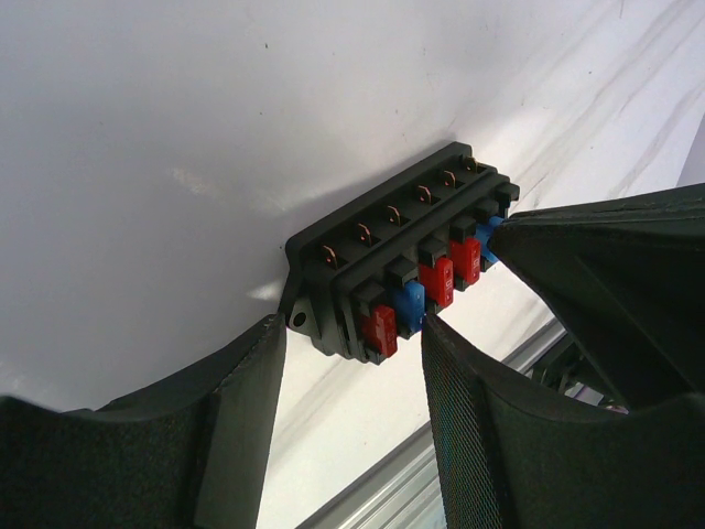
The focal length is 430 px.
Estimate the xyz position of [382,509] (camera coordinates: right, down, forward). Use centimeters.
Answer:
(2.0, 15.7, 27.6)

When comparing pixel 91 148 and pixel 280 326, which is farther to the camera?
pixel 280 326

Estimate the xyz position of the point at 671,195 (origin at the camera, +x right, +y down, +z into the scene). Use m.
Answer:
(0.090, -0.020, 0.120)

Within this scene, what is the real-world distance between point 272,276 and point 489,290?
0.17 meters

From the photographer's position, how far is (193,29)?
0.10 meters

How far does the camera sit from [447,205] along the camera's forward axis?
6.26 inches

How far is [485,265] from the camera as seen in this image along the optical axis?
0.17m

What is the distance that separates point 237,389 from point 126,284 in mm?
43

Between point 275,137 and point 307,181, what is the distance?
0.02 metres

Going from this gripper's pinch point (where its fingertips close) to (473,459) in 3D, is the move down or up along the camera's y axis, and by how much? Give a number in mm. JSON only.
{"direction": "down", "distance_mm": 19}

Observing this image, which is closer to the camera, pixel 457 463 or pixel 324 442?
pixel 457 463

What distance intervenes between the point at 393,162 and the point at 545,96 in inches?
4.65

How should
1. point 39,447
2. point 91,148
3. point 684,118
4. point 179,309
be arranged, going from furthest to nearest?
point 684,118 > point 179,309 > point 91,148 > point 39,447

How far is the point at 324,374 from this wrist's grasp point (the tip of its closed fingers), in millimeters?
44

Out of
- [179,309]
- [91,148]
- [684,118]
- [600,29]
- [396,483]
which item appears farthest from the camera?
[684,118]

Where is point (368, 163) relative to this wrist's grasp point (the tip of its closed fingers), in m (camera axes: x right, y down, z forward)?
(0.012, -0.055, 0.004)

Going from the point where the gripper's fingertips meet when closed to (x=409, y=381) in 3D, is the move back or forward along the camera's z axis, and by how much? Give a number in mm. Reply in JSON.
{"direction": "forward", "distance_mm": 92}

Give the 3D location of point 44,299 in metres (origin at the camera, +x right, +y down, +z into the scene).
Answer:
(-0.071, 0.008, 0.099)

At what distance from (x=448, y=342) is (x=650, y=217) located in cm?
6.3

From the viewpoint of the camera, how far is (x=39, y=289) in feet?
0.32

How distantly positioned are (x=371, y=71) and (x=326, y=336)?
91 millimetres

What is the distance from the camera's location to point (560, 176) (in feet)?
0.92

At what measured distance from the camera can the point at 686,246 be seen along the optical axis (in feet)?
0.33

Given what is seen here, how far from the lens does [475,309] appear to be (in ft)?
0.86

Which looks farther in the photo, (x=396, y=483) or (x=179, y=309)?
(x=396, y=483)

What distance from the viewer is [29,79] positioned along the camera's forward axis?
0.08 m

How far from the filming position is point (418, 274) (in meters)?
0.14
